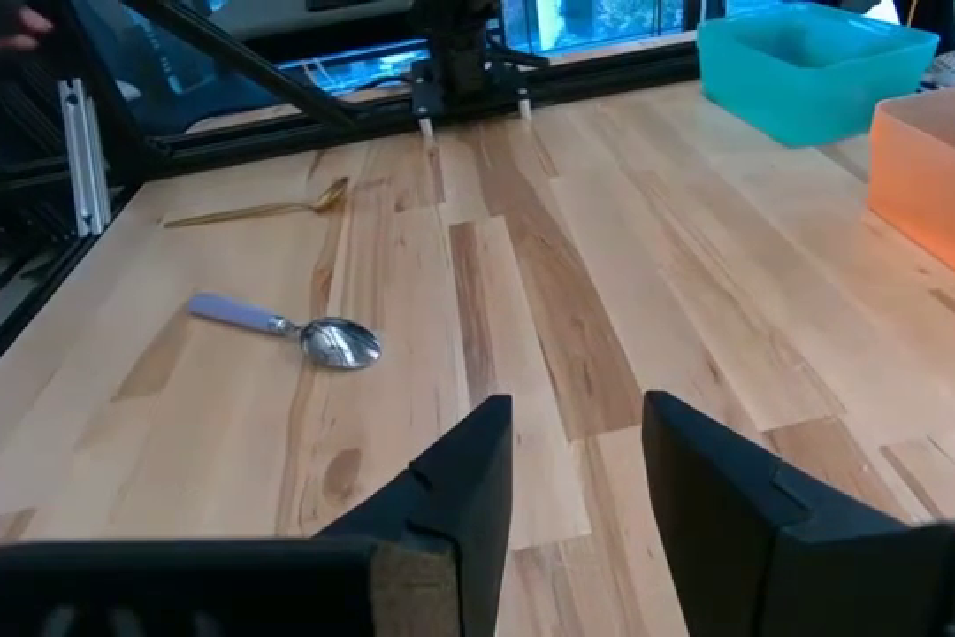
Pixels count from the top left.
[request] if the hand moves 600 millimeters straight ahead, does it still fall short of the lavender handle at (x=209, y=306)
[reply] no
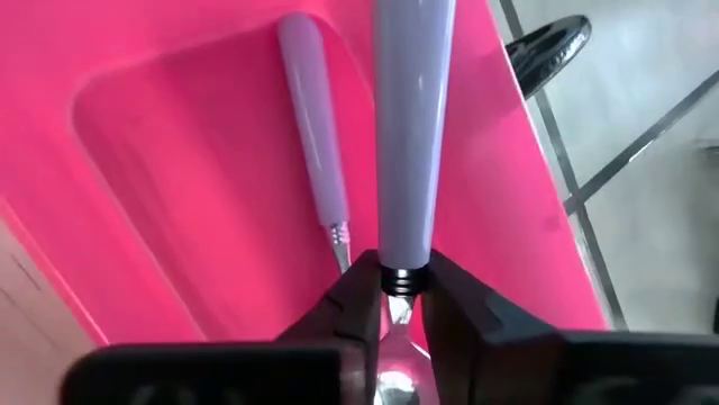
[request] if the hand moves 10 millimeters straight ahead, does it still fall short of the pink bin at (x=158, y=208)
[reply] yes
